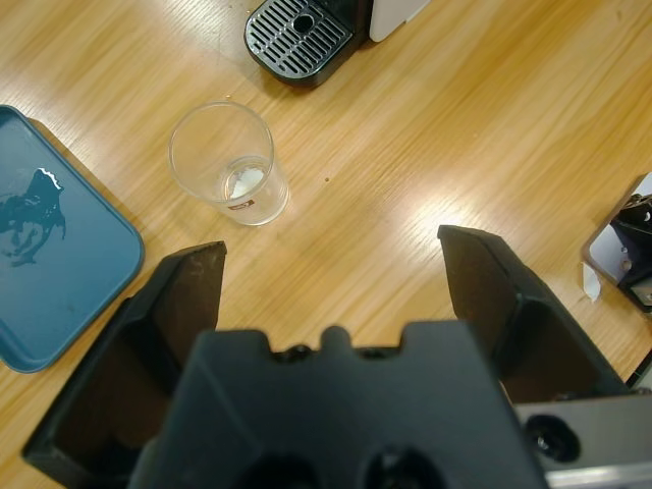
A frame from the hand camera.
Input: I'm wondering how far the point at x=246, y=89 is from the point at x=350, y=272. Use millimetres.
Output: Around 203 millimetres.
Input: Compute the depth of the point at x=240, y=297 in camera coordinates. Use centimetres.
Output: Approximately 27.5 centimetres.
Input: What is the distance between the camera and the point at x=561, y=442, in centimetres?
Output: The camera is 4.7 centimetres from the point at x=561, y=442.
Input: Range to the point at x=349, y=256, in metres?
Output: The point at x=349, y=256 sits about 0.275 metres away.
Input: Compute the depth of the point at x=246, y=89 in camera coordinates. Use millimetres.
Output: 290 millimetres, roughly.
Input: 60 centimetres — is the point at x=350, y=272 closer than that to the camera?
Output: yes
